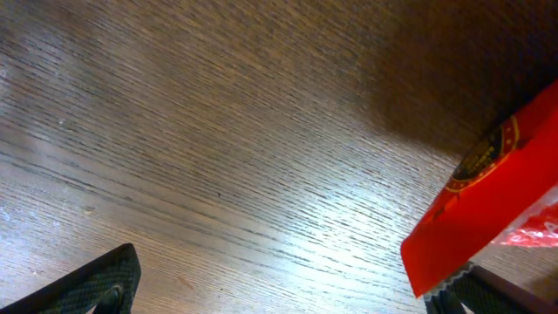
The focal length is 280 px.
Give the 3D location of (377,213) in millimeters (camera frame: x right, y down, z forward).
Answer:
(46, 26, 135)

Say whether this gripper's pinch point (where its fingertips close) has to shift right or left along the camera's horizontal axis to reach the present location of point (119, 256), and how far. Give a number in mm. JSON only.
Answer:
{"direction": "left", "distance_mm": 47}

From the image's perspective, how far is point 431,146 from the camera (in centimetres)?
11.7

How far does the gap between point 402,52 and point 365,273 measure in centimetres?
11.6

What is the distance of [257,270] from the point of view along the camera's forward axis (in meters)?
0.16

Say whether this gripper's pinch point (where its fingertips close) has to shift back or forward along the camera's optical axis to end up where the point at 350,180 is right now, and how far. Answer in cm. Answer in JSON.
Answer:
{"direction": "forward", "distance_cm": 3.0}

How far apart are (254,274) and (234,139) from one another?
0.08m

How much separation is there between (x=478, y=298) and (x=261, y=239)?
9.6cm

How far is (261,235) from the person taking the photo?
14.2cm

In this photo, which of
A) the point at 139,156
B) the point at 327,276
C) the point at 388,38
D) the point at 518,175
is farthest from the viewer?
the point at 327,276

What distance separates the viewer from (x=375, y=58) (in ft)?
0.33

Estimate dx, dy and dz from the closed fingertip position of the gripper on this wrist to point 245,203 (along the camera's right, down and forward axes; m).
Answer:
(-0.015, -0.012, 0.038)

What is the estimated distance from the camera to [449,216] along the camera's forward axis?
0.09m

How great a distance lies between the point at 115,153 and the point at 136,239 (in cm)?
5.1

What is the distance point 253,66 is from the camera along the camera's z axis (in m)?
0.10

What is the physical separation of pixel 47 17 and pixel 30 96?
1.29 inches

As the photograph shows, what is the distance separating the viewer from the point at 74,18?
9.5cm

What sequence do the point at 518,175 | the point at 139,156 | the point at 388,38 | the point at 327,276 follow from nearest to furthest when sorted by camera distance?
the point at 518,175, the point at 388,38, the point at 139,156, the point at 327,276

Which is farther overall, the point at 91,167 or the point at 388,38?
the point at 91,167

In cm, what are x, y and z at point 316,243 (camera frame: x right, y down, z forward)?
(1.8, 4.4, 14.5)

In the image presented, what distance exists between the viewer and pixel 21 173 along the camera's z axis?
126 mm

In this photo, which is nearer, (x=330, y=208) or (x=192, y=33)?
(x=192, y=33)

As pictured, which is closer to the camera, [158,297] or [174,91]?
[174,91]

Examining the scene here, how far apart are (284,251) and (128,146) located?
3.55 inches

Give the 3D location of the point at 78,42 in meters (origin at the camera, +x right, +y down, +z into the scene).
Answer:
(-0.071, -0.041, 0.099)

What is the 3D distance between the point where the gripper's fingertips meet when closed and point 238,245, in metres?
0.06

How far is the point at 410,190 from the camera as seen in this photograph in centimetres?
12.8
